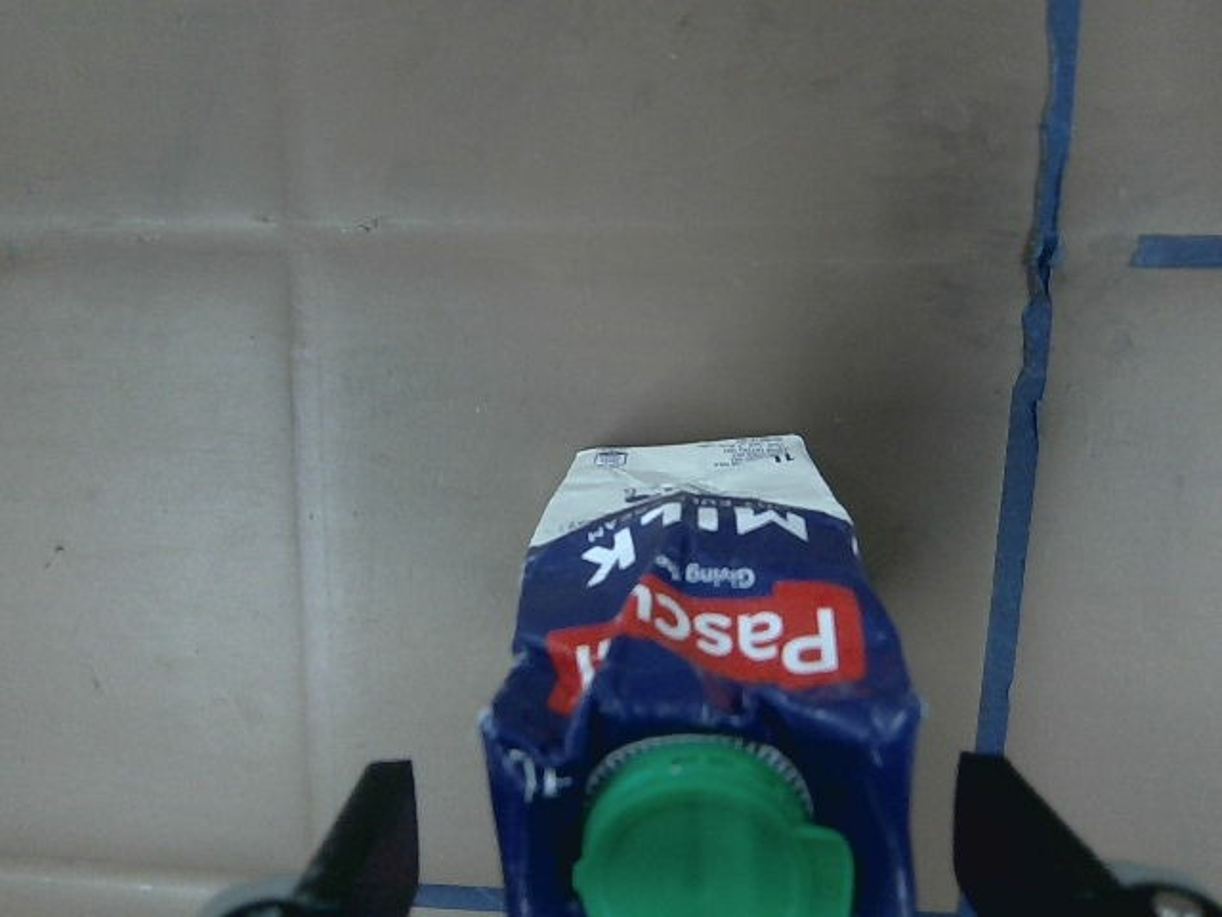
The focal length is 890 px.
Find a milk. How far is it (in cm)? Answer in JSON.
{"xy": [699, 591], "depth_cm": 14.3}
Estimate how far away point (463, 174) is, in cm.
28.3
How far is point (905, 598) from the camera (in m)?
0.30
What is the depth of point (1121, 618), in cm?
29.3
